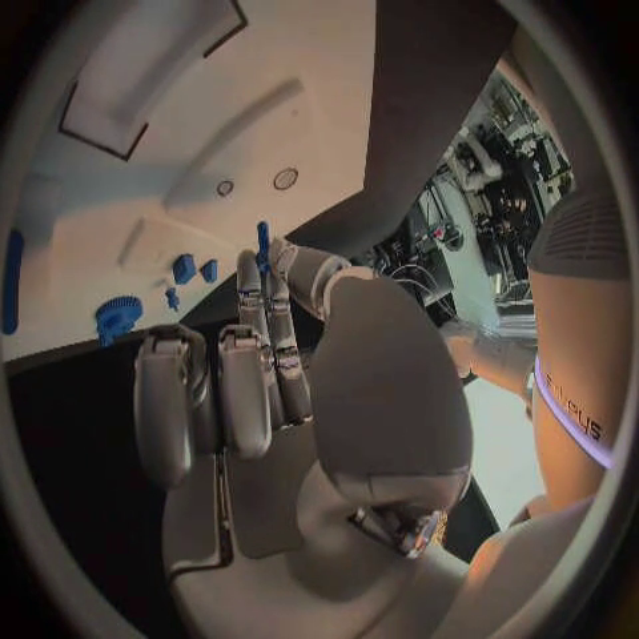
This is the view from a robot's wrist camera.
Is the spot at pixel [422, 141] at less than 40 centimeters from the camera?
yep
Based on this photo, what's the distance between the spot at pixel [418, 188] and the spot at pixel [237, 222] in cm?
about 33.2 centimeters
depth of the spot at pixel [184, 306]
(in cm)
about 25.9 centimeters
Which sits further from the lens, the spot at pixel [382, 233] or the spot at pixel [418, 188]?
the spot at pixel [382, 233]
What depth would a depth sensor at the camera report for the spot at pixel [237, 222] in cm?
about 15.2 centimeters
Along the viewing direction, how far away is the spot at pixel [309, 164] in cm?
about 13.3 centimeters
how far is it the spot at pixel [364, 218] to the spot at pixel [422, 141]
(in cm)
about 17.6 centimeters
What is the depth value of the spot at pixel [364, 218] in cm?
about 32.6 centimeters
